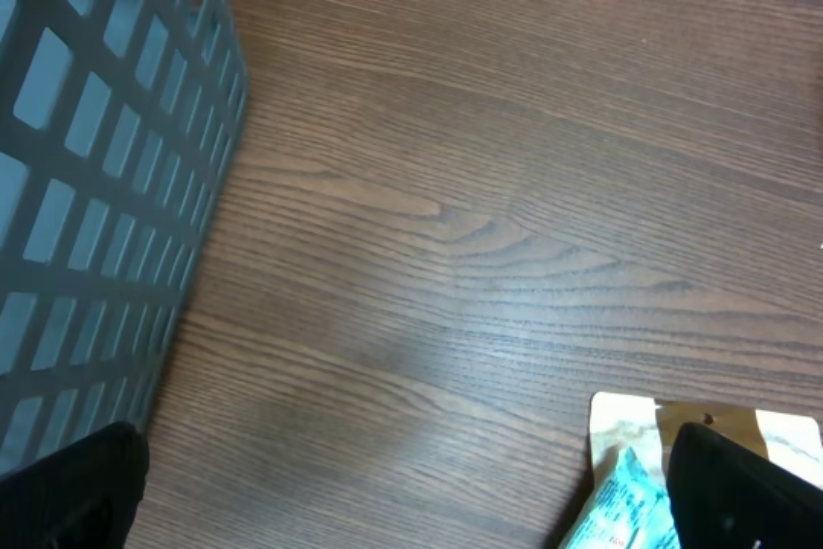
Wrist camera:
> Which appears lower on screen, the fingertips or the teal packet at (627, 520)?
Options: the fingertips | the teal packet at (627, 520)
the teal packet at (627, 520)
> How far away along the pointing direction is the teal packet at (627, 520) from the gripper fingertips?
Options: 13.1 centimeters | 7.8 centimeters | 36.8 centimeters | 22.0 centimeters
13.1 centimeters
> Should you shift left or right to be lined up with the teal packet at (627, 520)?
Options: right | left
right
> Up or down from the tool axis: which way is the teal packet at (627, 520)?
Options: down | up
down
